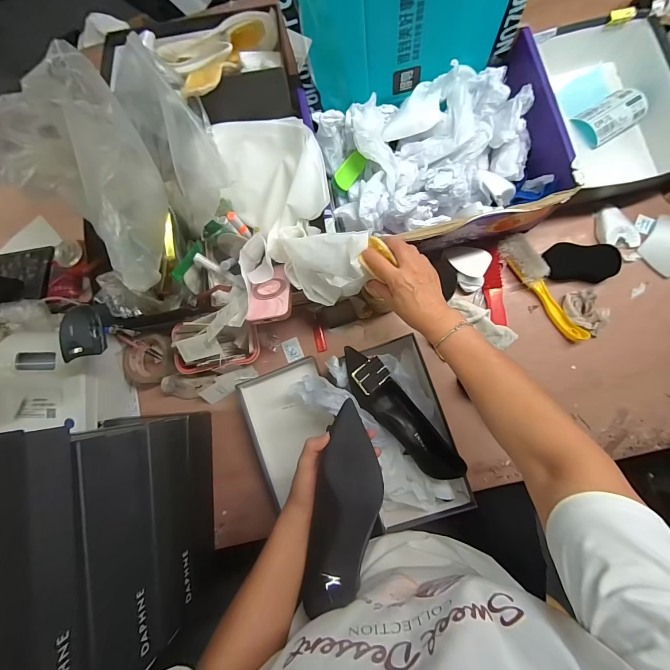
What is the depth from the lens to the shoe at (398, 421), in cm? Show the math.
Edge pixels: (345, 346), (455, 479)
Actual size across the line of sight ~ 29.1 cm
Size in pixels = sqrt((455 - 345)**2 + (479 - 346)**2) = 173 px
Focal length ~ 320 px
Depth = focal length * actual size / size in pixels = 320 * 29.1 / 173 = 53.8 cm
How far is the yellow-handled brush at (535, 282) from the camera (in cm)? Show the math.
Edge pixels: (506, 237), (586, 340)
Actual size across the line of sight ~ 24.6 cm
Size in pixels = sqrt((586 - 506)**2 + (340 - 237)**2) = 130 px
Depth = focal length * actual size / size in pixels = 320 * 24.6 / 130 = 60.6 cm
